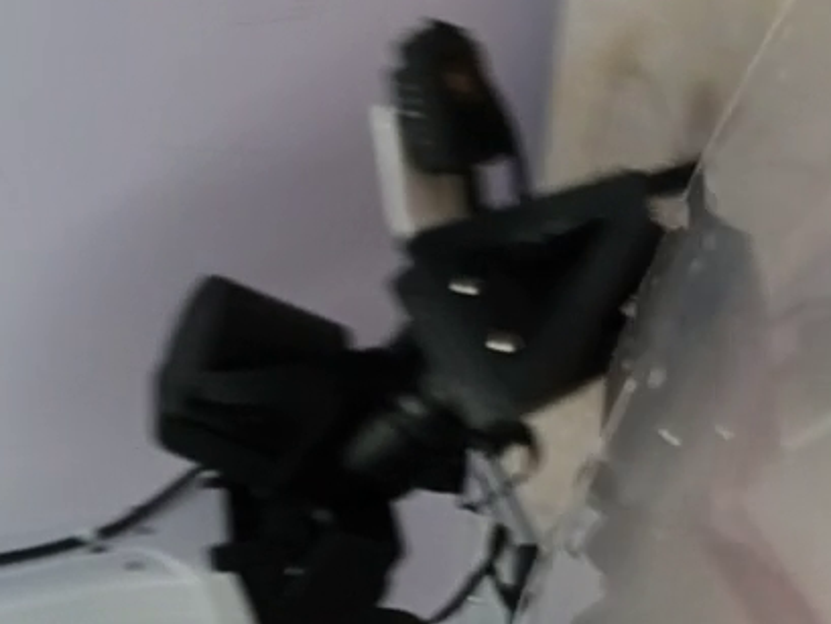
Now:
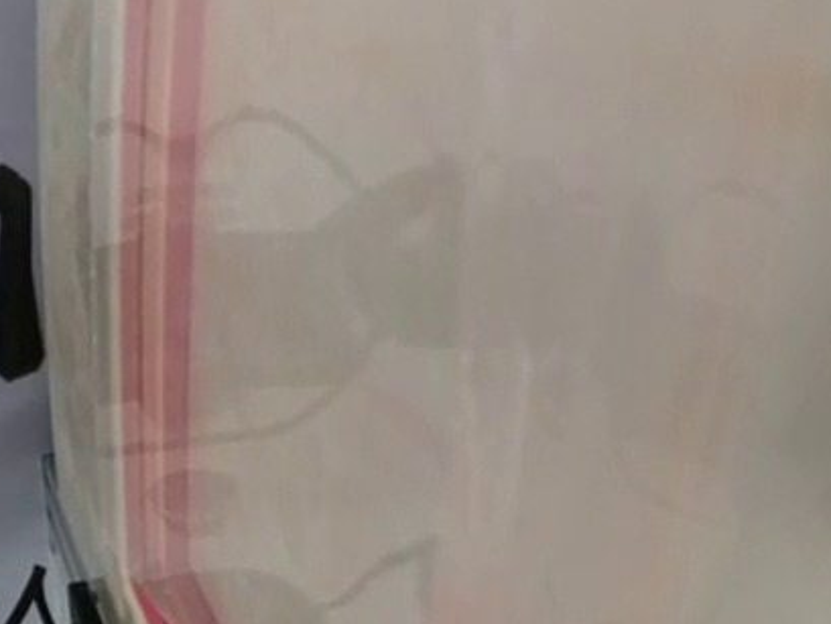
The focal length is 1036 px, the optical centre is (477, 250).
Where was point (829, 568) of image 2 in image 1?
out of view
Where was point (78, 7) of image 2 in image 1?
[657, 27]
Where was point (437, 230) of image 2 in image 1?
out of view
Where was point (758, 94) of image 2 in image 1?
out of view
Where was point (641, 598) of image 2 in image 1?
out of view
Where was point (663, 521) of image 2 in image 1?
out of view
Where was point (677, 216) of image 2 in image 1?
out of view
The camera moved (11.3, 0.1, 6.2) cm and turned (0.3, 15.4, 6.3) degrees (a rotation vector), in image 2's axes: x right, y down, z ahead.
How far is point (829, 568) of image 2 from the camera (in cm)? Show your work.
Match in image 1: out of view, so can't triangulate
Depth by eye ≈ 10.6 cm
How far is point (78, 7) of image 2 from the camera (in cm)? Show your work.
Match in image 1: (657, 27)
Lens distortion: too large to triangulate
Depth by eye ≈ 41.9 cm
